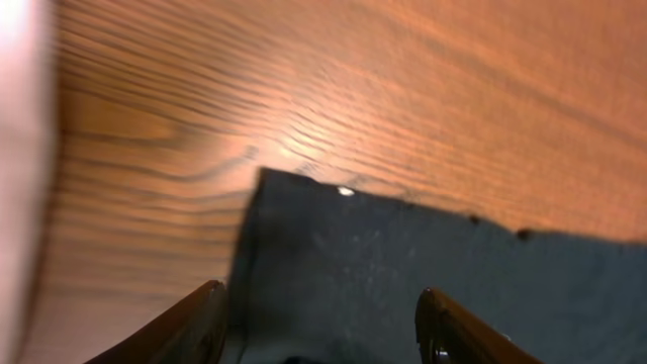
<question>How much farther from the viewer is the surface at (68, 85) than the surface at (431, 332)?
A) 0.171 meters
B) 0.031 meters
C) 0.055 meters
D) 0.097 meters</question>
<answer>C</answer>
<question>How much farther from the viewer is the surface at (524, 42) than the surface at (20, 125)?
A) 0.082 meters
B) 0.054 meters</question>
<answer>A</answer>
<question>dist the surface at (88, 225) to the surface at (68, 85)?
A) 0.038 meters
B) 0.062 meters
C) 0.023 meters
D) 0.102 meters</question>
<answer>B</answer>
